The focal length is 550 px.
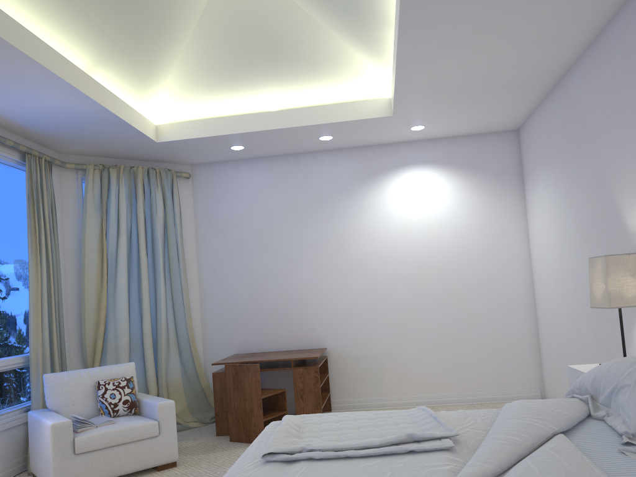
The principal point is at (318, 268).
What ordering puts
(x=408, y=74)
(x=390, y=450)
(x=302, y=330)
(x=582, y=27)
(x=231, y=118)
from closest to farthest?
(x=390, y=450) < (x=582, y=27) < (x=408, y=74) < (x=231, y=118) < (x=302, y=330)

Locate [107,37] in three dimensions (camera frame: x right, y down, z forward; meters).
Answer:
(-1.38, -1.51, 3.60)

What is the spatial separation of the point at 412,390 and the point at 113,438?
2734 millimetres

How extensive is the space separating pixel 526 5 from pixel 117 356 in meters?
4.05

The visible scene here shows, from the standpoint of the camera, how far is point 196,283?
5.42 meters

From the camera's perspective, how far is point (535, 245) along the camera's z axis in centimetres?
492

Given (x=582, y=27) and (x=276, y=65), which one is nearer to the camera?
(x=582, y=27)

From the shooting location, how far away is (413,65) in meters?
3.49

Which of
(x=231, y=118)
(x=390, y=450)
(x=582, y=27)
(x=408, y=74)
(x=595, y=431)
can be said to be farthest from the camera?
(x=231, y=118)

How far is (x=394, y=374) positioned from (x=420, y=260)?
1099 millimetres

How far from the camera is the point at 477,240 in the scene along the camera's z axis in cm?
514

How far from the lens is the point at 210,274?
17.8 feet

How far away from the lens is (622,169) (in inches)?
121

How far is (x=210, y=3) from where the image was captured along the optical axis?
12.9 feet

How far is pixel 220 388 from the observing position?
4.58 meters

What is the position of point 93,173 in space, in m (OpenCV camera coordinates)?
(-1.98, -0.83, 4.85)

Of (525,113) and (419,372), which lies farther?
(419,372)

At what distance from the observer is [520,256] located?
16.7 feet

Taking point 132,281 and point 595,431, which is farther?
point 132,281

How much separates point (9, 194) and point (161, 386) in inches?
79.9

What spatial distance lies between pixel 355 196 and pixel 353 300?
100 cm

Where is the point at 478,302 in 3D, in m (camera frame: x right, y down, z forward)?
(1.49, 0.32, 5.12)

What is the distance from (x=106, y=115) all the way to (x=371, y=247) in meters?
2.57
